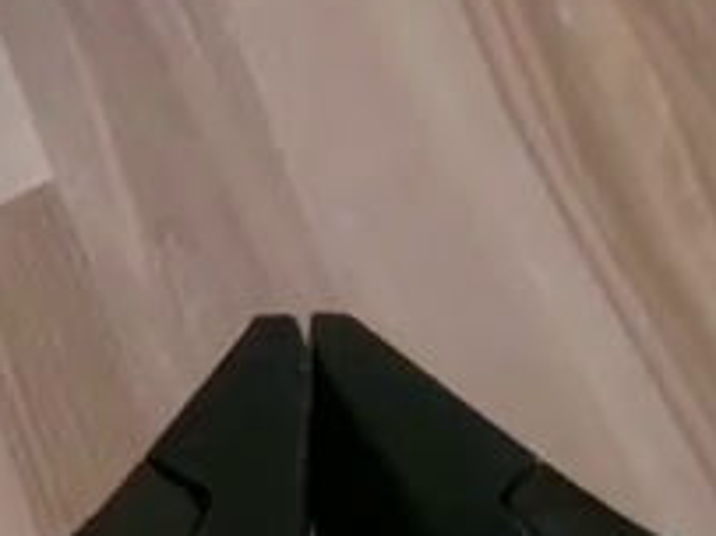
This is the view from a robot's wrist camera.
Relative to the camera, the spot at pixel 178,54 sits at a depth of 26 cm.
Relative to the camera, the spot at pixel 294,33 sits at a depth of 26 cm.
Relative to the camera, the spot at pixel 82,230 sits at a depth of 26 cm.
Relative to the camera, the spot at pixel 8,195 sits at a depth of 26 cm.
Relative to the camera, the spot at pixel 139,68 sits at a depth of 26 cm.
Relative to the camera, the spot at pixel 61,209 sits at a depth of 26 cm.
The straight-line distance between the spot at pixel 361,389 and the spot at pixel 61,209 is 19 cm.
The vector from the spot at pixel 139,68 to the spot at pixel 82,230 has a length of 4 cm.
